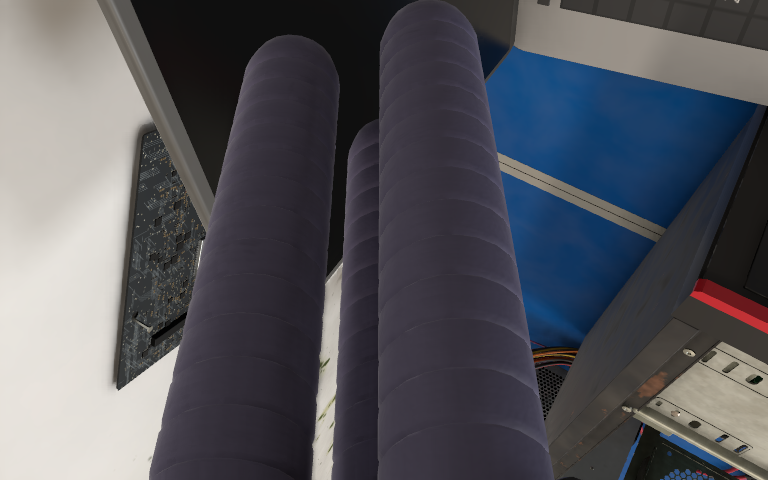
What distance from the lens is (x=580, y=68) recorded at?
0.509 m

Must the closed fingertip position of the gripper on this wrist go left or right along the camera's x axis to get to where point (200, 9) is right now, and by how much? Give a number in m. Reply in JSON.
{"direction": "left", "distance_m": 0.049}

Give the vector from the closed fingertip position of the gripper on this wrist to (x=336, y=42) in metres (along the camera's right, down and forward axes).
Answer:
(-0.015, -0.042, 0.132)

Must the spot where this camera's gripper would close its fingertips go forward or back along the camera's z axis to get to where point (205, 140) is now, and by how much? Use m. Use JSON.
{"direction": "forward", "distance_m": 0.092}

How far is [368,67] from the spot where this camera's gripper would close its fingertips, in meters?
0.166

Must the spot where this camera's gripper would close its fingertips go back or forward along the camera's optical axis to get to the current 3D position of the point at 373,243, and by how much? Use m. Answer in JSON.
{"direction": "back", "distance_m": 0.023}

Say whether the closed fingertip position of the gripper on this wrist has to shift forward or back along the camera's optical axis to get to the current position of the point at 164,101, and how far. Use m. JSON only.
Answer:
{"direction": "forward", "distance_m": 0.069}

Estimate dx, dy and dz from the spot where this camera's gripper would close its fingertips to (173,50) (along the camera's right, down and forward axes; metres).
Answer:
(-0.056, -0.021, 0.063)

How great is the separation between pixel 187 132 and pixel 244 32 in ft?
0.117

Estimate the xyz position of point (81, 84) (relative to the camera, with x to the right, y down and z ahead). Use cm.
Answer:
(-15.2, -7.8, 36.3)

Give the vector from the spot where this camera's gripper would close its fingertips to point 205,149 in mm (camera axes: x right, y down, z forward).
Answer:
(-55, 2, 94)

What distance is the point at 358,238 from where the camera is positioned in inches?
4.65

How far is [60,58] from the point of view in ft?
1.126

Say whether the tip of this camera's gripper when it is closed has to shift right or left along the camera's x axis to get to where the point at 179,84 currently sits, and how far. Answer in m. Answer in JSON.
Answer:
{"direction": "left", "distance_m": 0.057}

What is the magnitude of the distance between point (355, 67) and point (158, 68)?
0.348 ft

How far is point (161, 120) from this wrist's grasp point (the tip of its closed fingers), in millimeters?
96

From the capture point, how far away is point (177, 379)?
0.260ft

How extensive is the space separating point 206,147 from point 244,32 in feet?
0.125

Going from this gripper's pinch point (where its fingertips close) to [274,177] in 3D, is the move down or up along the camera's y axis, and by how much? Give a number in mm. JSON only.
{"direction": "down", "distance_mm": 23}

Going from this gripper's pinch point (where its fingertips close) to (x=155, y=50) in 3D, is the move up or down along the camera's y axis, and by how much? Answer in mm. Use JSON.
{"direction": "up", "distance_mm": 20}
